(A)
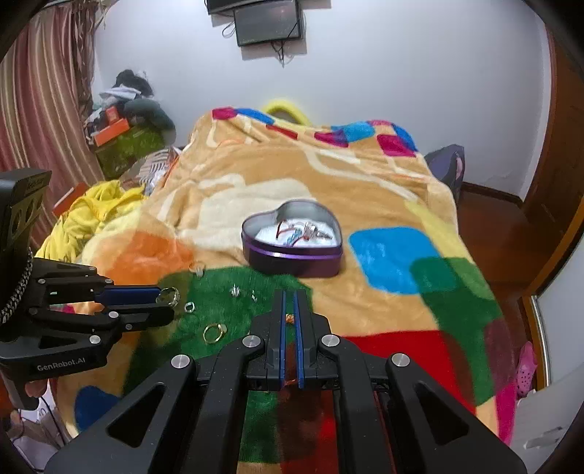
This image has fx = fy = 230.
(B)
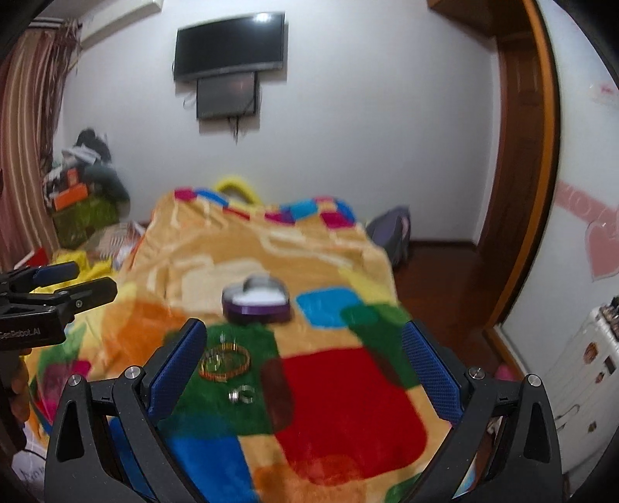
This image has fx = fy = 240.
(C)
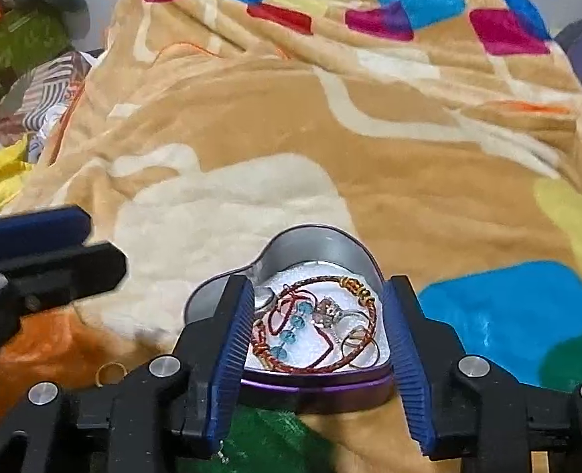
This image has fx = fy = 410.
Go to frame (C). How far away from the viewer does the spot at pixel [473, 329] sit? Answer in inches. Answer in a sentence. The spot at pixel [473, 329] sits 7.8 inches from the camera.
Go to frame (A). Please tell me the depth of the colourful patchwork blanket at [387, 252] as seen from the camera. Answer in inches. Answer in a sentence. The distance between the camera and the colourful patchwork blanket at [387, 252] comes out to 8.9 inches.
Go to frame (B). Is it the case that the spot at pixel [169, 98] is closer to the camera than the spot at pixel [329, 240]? no
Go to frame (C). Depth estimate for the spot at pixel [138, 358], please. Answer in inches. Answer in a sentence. The distance from the camera to the spot at pixel [138, 358] is 8.7 inches.
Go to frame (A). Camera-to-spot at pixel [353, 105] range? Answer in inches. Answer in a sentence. Relative to the camera, the spot at pixel [353, 105] sits at a depth of 46.6 inches.
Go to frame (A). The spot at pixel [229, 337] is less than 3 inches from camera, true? no
